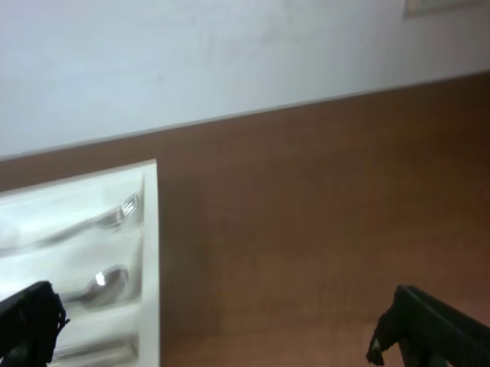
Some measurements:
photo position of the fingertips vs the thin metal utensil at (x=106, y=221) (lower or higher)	lower
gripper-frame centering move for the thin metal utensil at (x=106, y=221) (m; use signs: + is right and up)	[-0.17, -0.20]
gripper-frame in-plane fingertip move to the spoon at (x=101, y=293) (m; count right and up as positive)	[-0.15, -0.24]
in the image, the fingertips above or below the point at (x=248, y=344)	above
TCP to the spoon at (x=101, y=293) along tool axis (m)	0.25
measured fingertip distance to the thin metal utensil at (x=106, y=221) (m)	0.43
